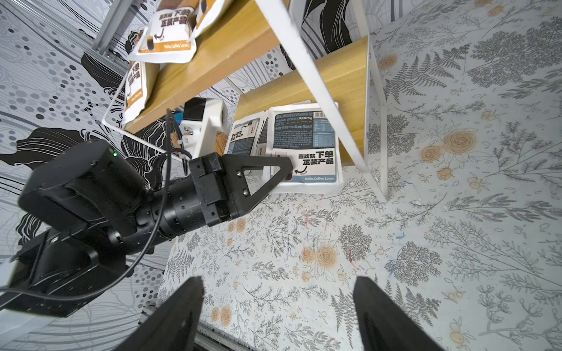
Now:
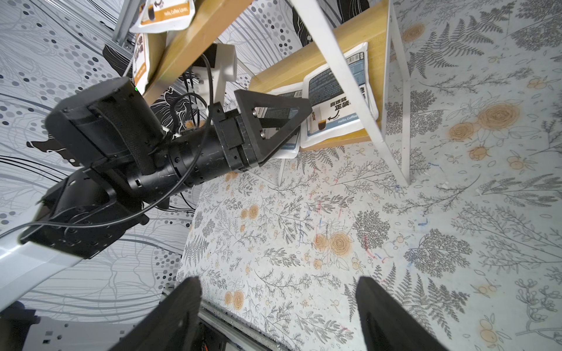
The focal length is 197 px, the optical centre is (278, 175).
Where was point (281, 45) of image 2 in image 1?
[267, 62]
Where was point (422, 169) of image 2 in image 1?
[398, 186]
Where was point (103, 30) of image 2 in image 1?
[82, 38]
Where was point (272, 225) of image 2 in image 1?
[260, 239]
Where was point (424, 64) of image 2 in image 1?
[398, 91]
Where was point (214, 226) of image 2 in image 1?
[200, 240]
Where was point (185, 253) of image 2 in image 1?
[168, 268]
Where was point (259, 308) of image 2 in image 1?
[248, 323]
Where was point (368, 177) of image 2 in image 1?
[351, 193]
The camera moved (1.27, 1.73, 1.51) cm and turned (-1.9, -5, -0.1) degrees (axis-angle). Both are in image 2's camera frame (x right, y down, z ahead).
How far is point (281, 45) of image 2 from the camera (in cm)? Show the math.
Same point in image 1: (267, 62)
Lens distortion: small, but non-square pixels can throw off triangulation
Depth by eye ≈ 62.8 cm
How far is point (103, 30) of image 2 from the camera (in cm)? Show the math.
Same point in image 1: (82, 38)
Lens distortion: small, but non-square pixels can throw off triangulation
Depth by eye ≈ 66.3 cm
